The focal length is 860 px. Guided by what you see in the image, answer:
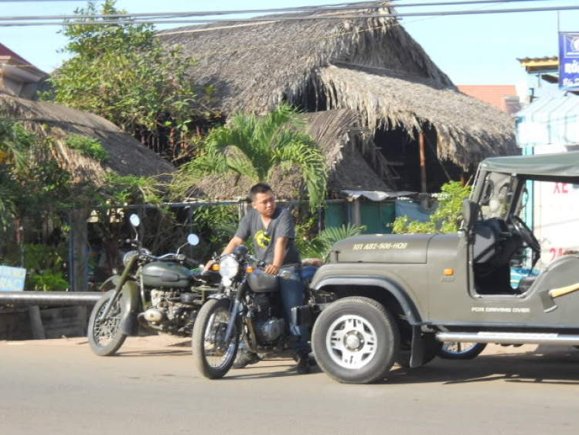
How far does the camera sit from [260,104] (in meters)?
19.6

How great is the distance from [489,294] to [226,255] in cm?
251

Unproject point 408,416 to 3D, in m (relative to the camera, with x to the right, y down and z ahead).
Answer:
(0.89, 1.48, 6.42)

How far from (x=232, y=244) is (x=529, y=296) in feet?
9.87

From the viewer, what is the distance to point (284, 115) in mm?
13484

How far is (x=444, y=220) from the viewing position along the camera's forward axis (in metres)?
14.0

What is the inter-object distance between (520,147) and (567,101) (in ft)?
3.61

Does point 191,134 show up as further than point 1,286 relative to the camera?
Yes

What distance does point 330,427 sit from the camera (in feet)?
20.0

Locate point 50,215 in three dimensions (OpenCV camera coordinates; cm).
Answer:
(-372, -3, 1344)

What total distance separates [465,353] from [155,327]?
131 inches

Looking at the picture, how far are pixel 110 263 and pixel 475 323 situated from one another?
1022 centimetres

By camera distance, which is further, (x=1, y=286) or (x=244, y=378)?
(x=1, y=286)

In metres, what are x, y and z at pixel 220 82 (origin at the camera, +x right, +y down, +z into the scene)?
(-1.69, -3.32, 21.22)

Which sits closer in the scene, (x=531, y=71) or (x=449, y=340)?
(x=449, y=340)

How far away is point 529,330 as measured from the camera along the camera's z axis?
7.41m

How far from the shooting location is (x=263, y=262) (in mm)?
8383

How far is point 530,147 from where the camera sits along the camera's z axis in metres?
14.8

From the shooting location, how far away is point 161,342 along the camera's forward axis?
34.4 feet

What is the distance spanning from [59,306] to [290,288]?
5.40 m

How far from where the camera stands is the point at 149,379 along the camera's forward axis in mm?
8101

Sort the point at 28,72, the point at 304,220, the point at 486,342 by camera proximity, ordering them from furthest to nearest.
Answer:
the point at 28,72 > the point at 304,220 > the point at 486,342

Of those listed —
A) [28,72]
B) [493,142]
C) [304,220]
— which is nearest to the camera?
[304,220]
